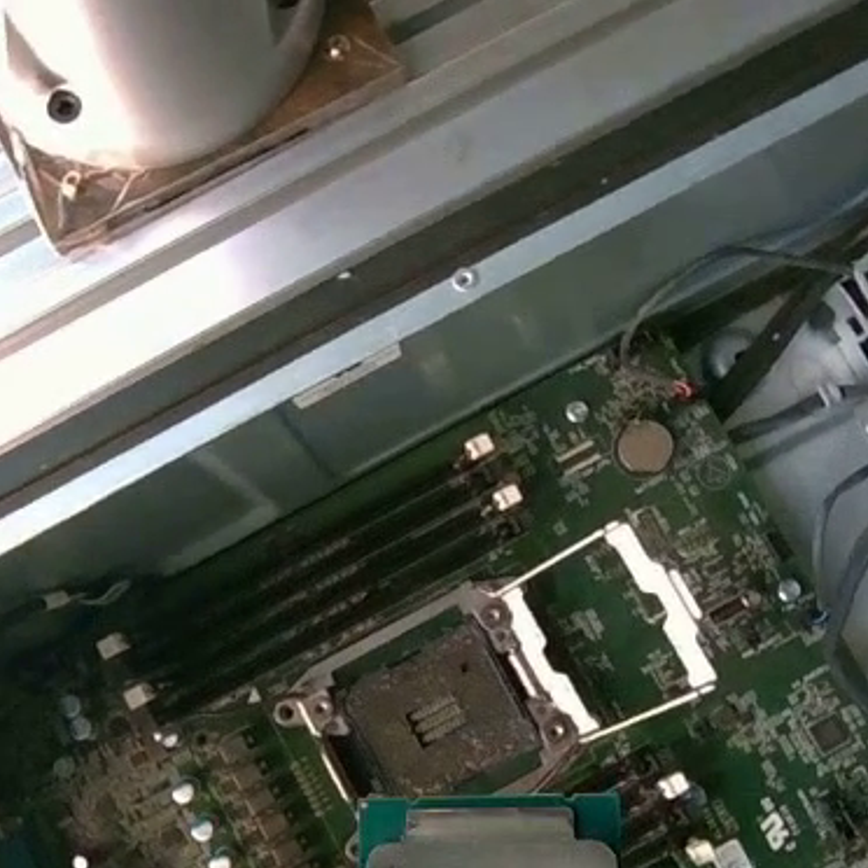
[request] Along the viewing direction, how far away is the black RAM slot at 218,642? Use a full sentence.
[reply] The estimated depth of the black RAM slot at 218,642 from the camera is 33.9 centimeters.
